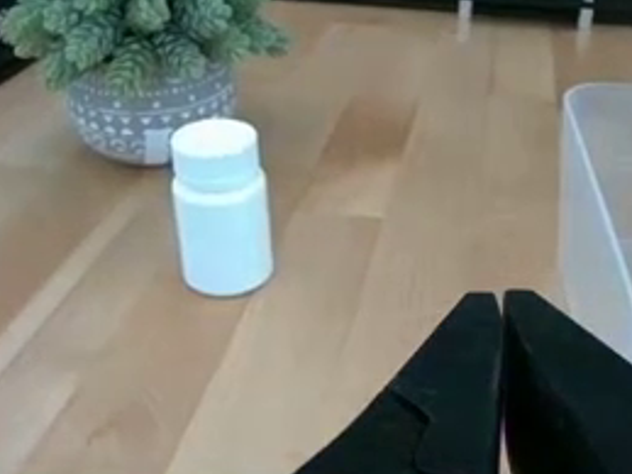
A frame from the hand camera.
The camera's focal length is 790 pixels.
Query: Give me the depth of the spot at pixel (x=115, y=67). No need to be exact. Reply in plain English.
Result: In camera coordinates, the spot at pixel (x=115, y=67) has a depth of 16 in.
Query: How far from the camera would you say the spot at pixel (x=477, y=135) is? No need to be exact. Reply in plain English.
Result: Judging by eye, the spot at pixel (x=477, y=135) is 20 in from the camera.
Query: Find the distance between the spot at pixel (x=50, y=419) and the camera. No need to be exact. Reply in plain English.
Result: The distance from the camera to the spot at pixel (x=50, y=419) is 12 in.
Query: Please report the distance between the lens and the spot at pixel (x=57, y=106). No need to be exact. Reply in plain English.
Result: The depth of the spot at pixel (x=57, y=106) is 22 in.
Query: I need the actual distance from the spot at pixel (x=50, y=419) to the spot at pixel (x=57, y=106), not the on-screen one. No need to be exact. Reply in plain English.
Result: A straight line from the spot at pixel (x=50, y=419) to the spot at pixel (x=57, y=106) would be 12 in long.
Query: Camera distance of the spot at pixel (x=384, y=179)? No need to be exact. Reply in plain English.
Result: Relative to the camera, the spot at pixel (x=384, y=179) sits at a depth of 18 in.
